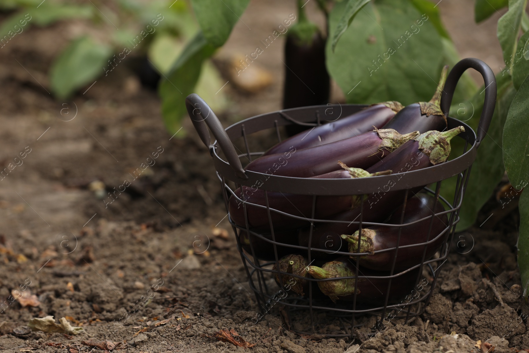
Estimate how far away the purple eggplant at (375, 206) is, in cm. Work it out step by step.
Endpoints: (324, 249), (458, 126)
Actual size ≈ 19.1 cm
Size in the image = √((458 − 324)² + (249 − 126)²) = 182 px
Focal length ≈ 1920 px
Distance from the camera = focal length × actual size ÷ size in the image = 1920 × 19.1 ÷ 182 = 201.5 cm
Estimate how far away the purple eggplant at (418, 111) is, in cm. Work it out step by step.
Endpoints: (383, 128), (447, 65)
Actual size ≈ 9.6 cm
Size in the image = √((447 − 383)² + (128 − 65)²) = 90 px
Distance from the camera = focal length × actual size ÷ size in the image = 1920 × 9.6 ÷ 90 = 204.8 cm
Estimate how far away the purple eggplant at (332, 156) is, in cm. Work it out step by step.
Endpoints: (252, 171), (418, 132)
Actual size ≈ 18.0 cm
Size in the image = √((418 − 252)² + (171 − 132)²) = 171 px
Distance from the camera = focal length × actual size ÷ size in the image = 1920 × 18.0 ÷ 171 = 202.1 cm
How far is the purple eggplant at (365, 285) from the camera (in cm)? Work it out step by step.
Endpoints: (306, 269), (418, 275)
Actual size ≈ 11.8 cm
Size in the image = √((418 − 306)² + (275 − 269)²) = 112 px
Distance from the camera = focal length × actual size ÷ size in the image = 1920 × 11.8 ÷ 112 = 202.3 cm
